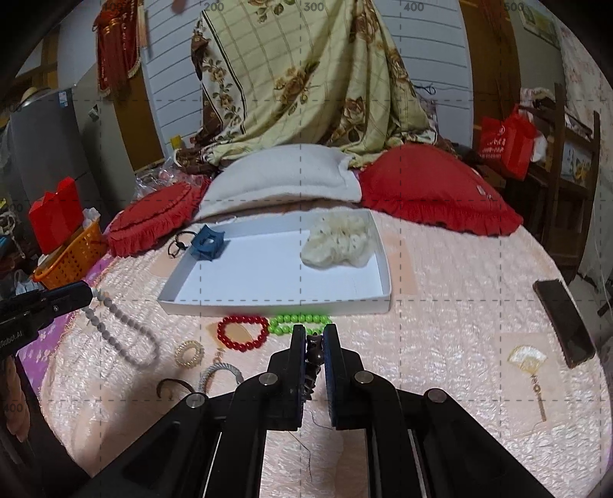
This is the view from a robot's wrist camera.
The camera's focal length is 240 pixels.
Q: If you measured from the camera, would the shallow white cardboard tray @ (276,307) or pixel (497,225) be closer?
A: Should be the shallow white cardboard tray @ (276,307).
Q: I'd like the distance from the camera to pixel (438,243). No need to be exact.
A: Maybe 368 mm.
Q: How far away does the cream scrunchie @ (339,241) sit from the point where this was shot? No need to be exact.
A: Estimated at 348 mm.
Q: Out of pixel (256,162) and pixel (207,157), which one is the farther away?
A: That would be pixel (207,157).
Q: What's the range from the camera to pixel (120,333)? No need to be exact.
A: Estimated at 309 mm.
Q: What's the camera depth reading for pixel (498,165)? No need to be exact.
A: 707 mm or so.
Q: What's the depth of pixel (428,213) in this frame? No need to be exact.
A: 412 mm.
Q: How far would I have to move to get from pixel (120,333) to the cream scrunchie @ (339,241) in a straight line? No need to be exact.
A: Close to 410 mm.
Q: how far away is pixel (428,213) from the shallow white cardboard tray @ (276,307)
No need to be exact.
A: Best guess: 343 mm.
